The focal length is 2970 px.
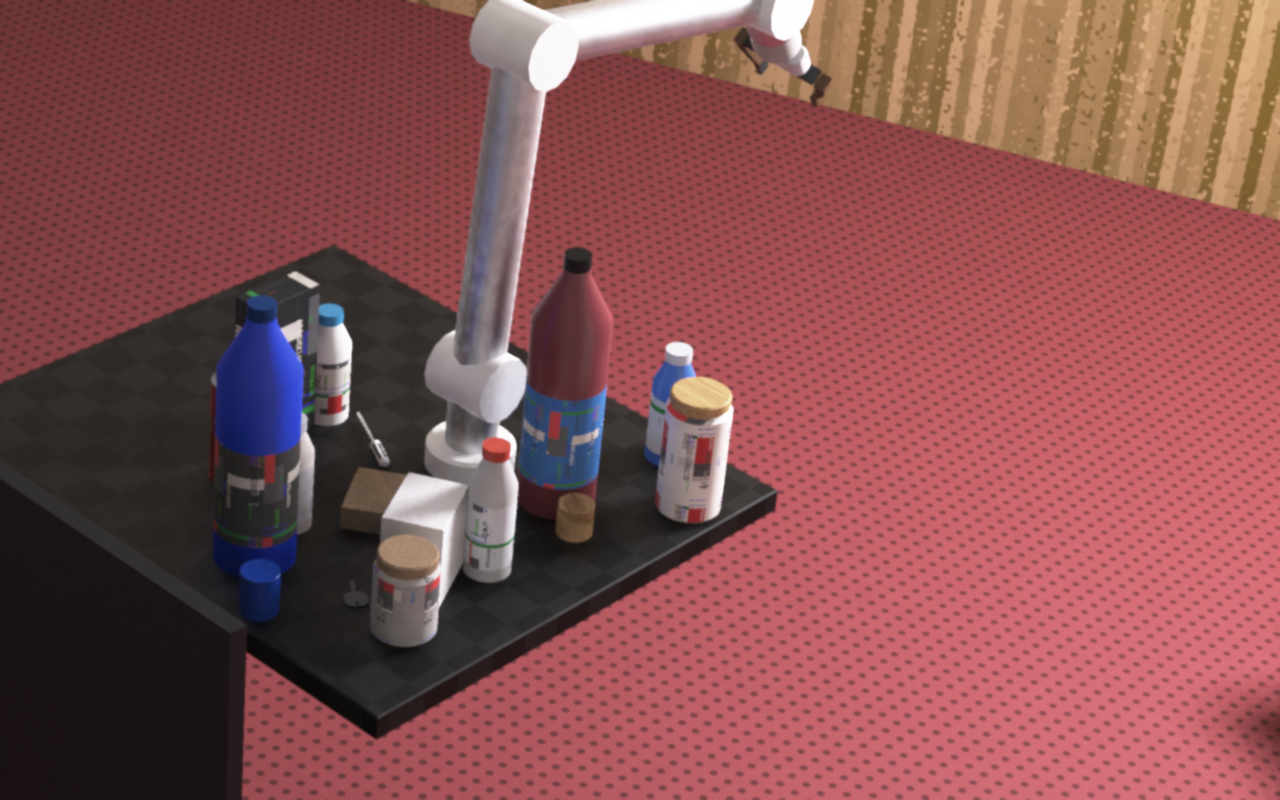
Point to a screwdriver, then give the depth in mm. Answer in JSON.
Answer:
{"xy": [376, 446], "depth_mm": 3340}

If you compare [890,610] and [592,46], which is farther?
[890,610]

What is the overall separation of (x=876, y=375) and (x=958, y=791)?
3.700 feet

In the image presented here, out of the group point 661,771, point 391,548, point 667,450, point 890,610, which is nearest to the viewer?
point 391,548

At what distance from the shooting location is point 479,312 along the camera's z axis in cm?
321.6

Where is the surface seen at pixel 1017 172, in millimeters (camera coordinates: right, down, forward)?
(746, -450, 5870)

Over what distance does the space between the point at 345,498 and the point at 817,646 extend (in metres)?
1.396

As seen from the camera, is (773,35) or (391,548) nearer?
(391,548)

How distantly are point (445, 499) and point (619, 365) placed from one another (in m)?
2.006

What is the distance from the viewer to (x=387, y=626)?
3.030 metres

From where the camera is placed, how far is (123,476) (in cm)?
326.5

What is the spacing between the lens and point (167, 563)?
123.39 inches

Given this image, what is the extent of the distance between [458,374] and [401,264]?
2101 millimetres

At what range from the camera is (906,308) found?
5363 mm

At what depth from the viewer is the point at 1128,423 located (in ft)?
16.711

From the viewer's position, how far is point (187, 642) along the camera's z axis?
2744mm

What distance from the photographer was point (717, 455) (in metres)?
3.245

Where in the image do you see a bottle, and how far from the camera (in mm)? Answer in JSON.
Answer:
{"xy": [491, 514], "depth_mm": 3113}

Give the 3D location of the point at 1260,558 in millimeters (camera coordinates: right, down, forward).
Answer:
(998, 255, 4775)
